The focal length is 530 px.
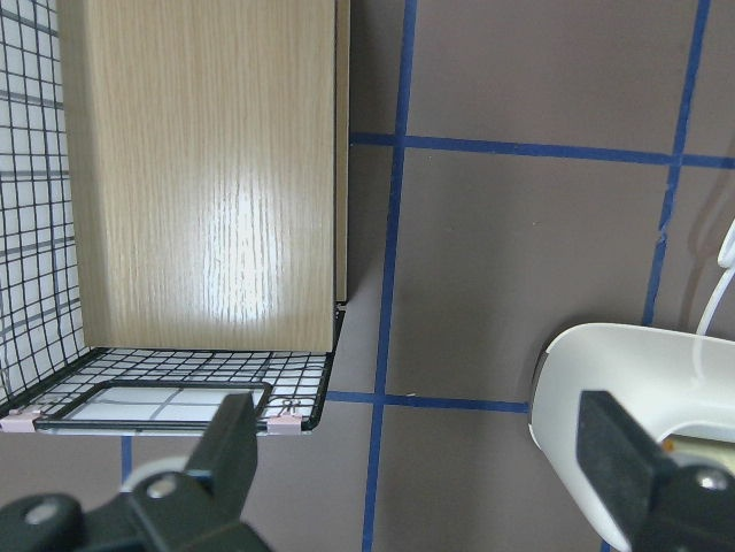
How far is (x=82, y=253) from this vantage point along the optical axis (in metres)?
0.40

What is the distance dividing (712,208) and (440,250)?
0.804ft

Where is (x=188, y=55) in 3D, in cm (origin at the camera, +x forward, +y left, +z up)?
(37.3, 12.9, 15.4)

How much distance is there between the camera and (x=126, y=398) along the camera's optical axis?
34.7cm

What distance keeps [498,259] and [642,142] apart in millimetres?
161

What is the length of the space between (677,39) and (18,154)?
1.763 ft

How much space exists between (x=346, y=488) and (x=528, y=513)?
0.580 ft

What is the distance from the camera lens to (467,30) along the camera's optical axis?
454 mm

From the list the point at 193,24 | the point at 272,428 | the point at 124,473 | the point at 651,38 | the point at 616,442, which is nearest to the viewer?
the point at 616,442

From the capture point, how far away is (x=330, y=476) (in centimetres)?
50.3

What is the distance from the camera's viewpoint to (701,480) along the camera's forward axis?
104mm

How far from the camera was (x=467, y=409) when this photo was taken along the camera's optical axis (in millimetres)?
495

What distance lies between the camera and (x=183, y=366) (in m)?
0.39

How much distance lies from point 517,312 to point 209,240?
275mm

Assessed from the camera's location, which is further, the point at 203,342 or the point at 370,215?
the point at 370,215

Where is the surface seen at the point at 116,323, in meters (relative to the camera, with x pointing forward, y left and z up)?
(0.401, 0.193, -0.037)

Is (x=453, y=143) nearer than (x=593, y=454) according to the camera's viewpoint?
No

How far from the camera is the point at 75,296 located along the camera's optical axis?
1.430ft

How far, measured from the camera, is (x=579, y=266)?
0.48 metres

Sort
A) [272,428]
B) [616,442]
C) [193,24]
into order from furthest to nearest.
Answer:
[193,24]
[272,428]
[616,442]

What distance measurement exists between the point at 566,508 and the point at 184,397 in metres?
0.38

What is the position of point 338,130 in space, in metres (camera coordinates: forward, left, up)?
(0.401, 0.026, 0.109)

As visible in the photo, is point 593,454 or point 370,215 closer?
point 593,454
